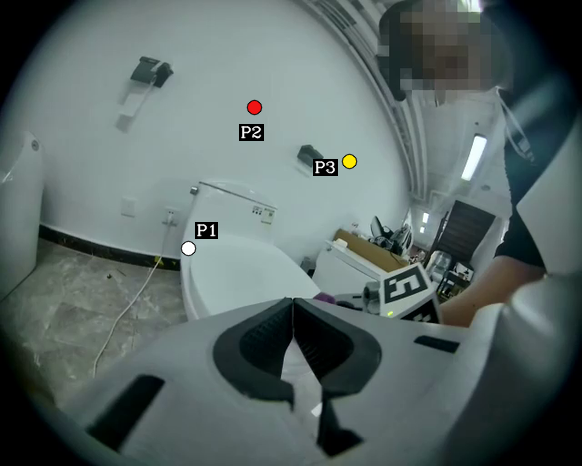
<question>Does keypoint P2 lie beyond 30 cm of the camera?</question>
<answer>Yes</answer>
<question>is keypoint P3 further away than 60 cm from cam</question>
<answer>Yes</answer>
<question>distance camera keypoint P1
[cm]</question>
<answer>Approximately 40.6 cm</answer>
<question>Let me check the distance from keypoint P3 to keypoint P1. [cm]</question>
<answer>Approximately 153.8 cm</answer>
